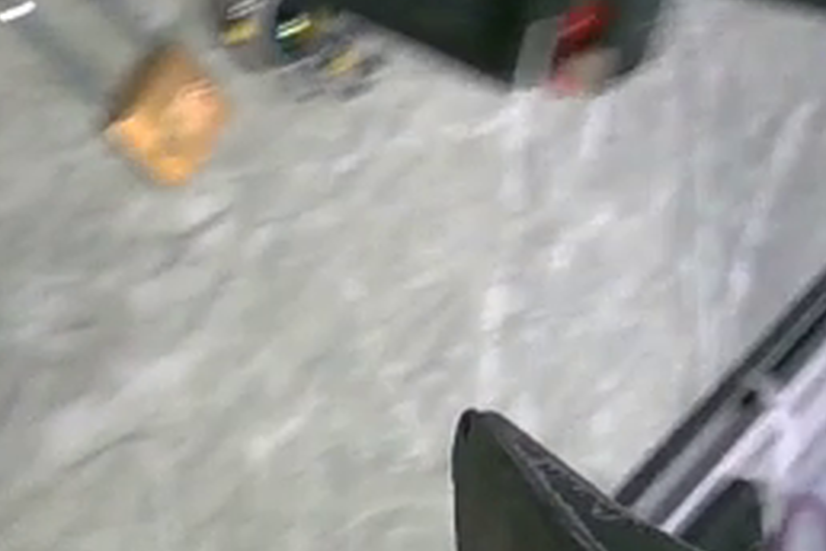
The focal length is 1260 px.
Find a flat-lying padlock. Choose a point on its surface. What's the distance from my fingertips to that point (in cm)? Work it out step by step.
Where the fingertips would meet: at (208, 433), depth ≈ 14.9 cm
Flat-lying padlock: at (168, 113), depth ≈ 32.7 cm
Forward = object depth - fingertip depth = 32.7 - 14.9 = 17.8 cm
Right of the fingertips ≈ -1.8 cm
Down from the fingertips ≈ -6.2 cm
Straight-line distance = sqrt(forward^2 + right^2 + down^2) = sqrt(17.8^2 + (-1.8)^2 + (-6.2)^2) = 18.9 cm
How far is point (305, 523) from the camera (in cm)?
39.8
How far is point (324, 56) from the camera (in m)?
0.371
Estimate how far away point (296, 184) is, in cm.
37.4
